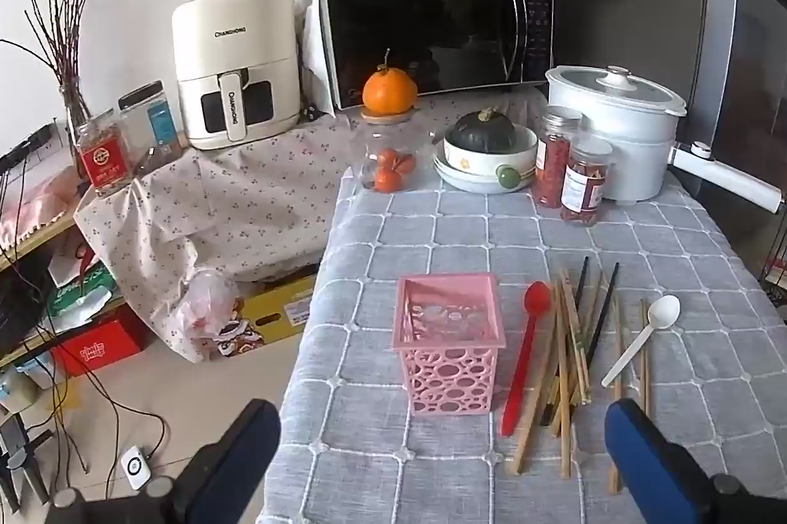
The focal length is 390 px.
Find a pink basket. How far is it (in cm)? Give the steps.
Pixel: (449, 327)
Edges: (448, 274), (450, 414)
Span in pixels = √((450 − 448)² + (414 − 274)²) = 140 px
Actual span ≈ 11.6 cm
Depth = focal length × actual span ÷ span in pixels = 390 × 11.6 ÷ 140 = 32.3 cm
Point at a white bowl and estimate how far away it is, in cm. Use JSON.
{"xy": [473, 163], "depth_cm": 54.0}
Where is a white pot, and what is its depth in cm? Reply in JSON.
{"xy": [624, 108], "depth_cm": 44.5}
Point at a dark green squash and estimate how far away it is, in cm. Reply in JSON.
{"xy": [487, 131], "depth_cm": 54.5}
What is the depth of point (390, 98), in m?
0.495
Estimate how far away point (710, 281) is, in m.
0.428
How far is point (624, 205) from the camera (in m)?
0.559
